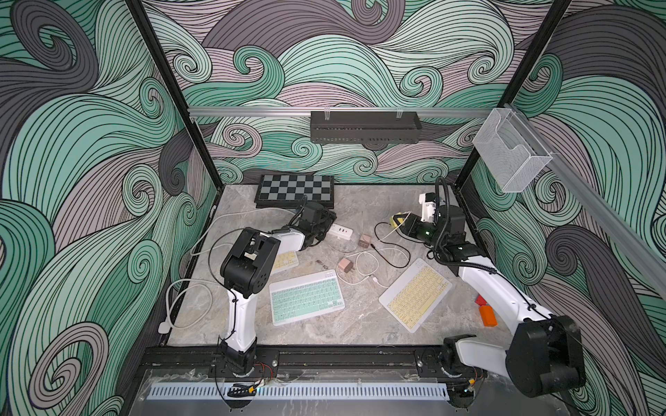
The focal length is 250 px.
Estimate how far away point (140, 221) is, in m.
0.76
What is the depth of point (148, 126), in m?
0.80
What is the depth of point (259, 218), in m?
1.11
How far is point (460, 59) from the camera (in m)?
0.85
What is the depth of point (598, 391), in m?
0.64
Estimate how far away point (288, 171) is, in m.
1.24
